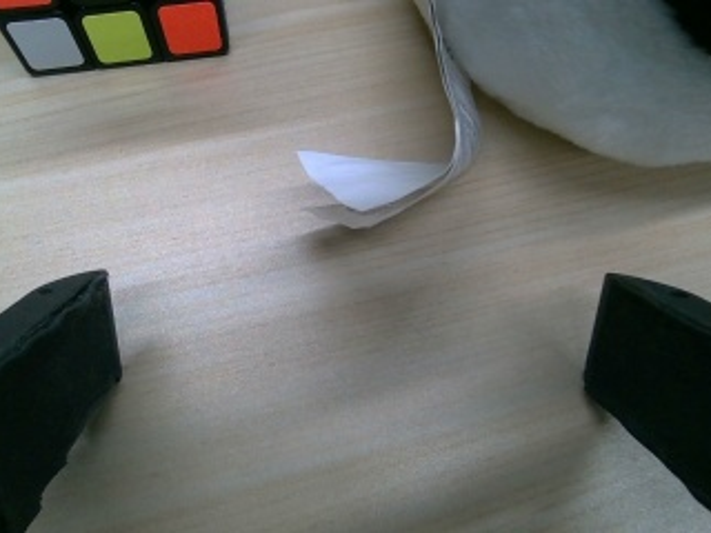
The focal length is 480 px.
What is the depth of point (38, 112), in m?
0.127
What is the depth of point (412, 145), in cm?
12.2
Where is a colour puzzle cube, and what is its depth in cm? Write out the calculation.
Location: (67, 36)
Endpoints: (5, 37), (225, 37)
Size in pixels = 225 − 5 = 220 px
Real size ≈ 5.5 cm
Depth = focal length × real size ÷ size in pixels = 480 × 5.5 ÷ 220 = 12.0 cm
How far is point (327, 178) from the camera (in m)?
0.112
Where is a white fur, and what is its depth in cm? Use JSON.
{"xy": [592, 65], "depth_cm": 8.1}
